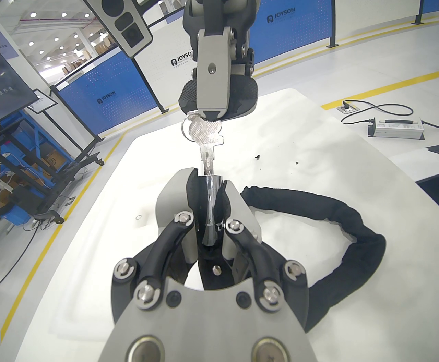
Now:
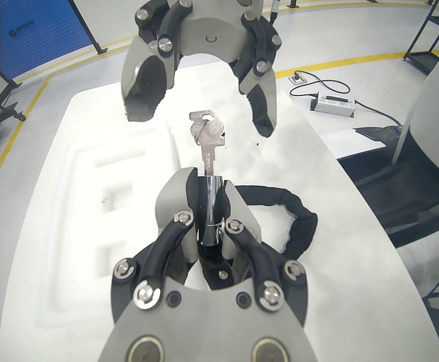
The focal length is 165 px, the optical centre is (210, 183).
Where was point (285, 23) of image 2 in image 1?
[326, 61]
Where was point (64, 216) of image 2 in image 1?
[104, 229]
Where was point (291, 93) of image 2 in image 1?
[343, 122]
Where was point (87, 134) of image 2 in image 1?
[139, 165]
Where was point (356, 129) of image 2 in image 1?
[428, 148]
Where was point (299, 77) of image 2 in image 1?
[350, 106]
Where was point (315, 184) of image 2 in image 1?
[378, 201]
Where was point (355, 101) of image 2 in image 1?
[422, 121]
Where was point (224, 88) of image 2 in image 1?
[261, 117]
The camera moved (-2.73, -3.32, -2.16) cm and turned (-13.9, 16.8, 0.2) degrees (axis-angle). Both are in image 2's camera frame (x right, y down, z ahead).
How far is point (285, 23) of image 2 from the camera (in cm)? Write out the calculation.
Match in image 1: (326, 61)
Lens distortion: too large to triangulate
Depth by eye ≈ 195.8 cm
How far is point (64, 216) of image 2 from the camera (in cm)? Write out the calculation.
Match in image 1: (104, 229)
Lens distortion: too large to triangulate
Depth by eye ≈ 24.6 cm
